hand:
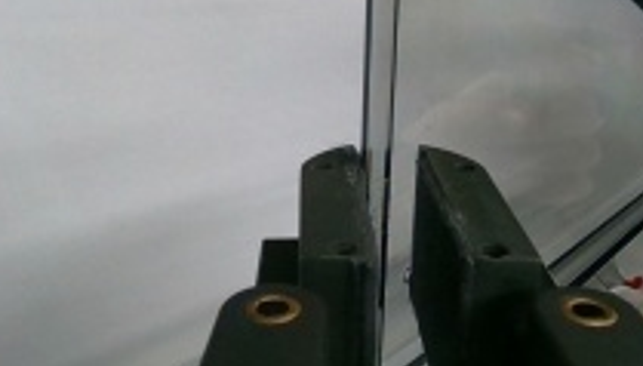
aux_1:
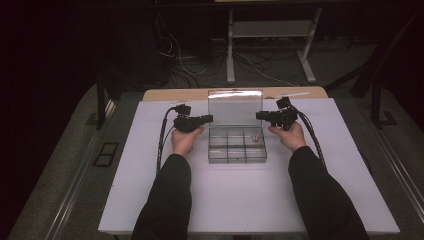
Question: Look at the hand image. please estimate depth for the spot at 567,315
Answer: 2.7 in.

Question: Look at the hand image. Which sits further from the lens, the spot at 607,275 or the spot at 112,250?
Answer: The spot at 607,275.

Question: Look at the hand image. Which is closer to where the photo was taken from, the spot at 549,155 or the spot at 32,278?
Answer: The spot at 32,278.

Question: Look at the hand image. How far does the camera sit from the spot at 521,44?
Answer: 6.4 in.

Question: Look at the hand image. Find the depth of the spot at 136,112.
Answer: 7.3 in.

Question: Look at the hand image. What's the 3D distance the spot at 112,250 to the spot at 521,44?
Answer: 4.3 in.

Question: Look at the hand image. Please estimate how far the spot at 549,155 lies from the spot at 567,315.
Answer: 5.0 in.

